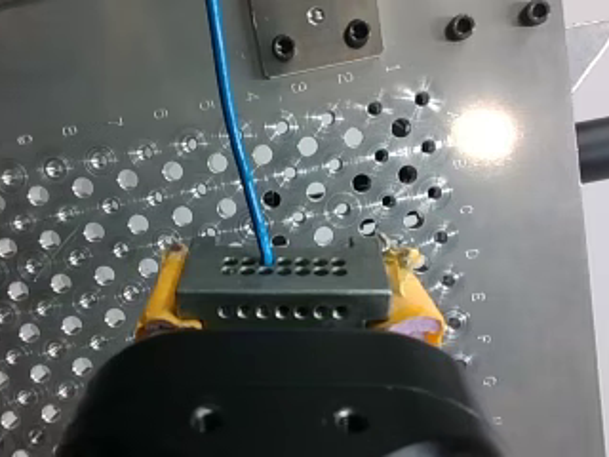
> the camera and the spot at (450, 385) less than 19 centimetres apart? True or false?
true
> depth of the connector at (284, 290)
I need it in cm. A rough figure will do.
11 centimetres
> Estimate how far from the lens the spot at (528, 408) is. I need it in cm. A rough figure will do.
27 centimetres
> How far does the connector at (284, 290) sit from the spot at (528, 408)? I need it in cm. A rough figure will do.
20 centimetres
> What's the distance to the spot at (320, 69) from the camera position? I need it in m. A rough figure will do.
0.24 metres
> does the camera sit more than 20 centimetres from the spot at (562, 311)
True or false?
true
